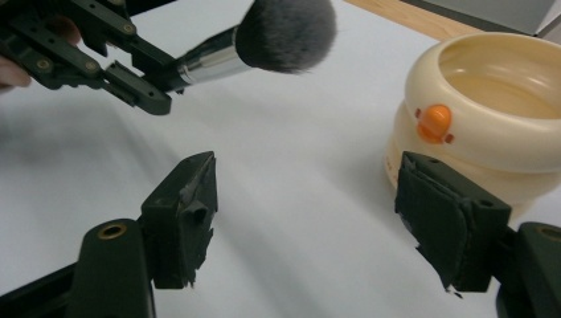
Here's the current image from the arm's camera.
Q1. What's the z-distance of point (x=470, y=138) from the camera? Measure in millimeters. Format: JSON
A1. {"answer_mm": 143}

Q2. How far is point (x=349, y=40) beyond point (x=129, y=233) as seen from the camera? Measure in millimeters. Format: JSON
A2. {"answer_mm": 302}

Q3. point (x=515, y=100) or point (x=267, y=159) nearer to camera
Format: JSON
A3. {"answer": "point (x=515, y=100)"}

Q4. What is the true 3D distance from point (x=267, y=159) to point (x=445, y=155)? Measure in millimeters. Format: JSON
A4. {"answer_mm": 143}

